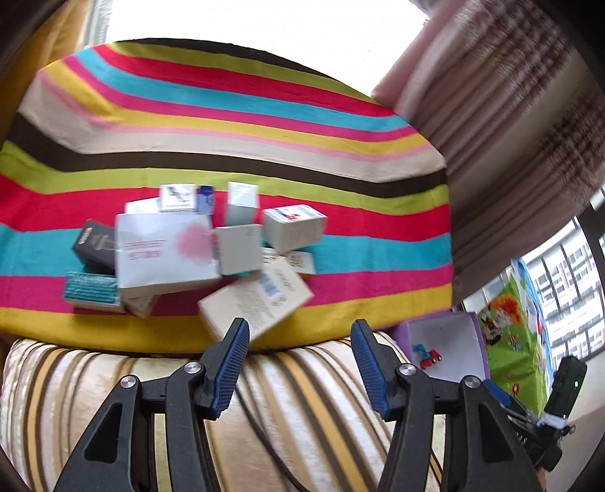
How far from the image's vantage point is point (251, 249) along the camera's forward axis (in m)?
0.198

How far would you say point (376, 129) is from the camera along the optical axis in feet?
1.748

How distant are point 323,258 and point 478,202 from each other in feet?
3.127

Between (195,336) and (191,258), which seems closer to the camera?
(191,258)

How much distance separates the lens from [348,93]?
526 mm

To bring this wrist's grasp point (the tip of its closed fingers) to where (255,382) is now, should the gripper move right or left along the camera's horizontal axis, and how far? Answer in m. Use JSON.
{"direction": "left", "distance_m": 0.034}

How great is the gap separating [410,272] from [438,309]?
0.096 m

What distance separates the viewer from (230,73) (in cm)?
40.0

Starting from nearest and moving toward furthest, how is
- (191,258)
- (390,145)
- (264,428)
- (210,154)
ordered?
(264,428) < (191,258) < (210,154) < (390,145)

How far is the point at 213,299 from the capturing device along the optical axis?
181 millimetres

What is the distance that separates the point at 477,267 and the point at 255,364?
40.16 inches

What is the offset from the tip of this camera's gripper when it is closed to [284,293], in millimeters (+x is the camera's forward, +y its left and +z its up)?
(81, 12, 6)

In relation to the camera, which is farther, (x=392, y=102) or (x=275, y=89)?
(x=392, y=102)

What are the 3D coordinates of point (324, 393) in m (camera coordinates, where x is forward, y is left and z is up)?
(0.168, -0.021, -0.107)

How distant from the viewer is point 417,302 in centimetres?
36.8

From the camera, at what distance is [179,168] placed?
0.957 ft

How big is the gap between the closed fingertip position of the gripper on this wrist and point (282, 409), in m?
0.075

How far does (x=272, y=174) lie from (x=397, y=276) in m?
0.272

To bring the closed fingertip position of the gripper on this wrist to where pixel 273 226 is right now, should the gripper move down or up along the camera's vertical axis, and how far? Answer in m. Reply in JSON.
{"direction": "up", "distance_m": 0.075}

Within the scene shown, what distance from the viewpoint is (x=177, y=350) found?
19.2 cm

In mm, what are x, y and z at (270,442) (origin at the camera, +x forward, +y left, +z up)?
(119, 19, -118)

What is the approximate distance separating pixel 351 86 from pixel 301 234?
0.562 m

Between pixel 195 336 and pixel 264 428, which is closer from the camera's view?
pixel 264 428

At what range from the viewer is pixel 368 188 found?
1.537 ft

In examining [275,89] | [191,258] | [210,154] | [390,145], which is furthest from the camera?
[390,145]

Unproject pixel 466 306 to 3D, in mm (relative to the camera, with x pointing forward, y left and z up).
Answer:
(1227, -1100, -291)

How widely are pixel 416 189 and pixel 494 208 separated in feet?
1.993
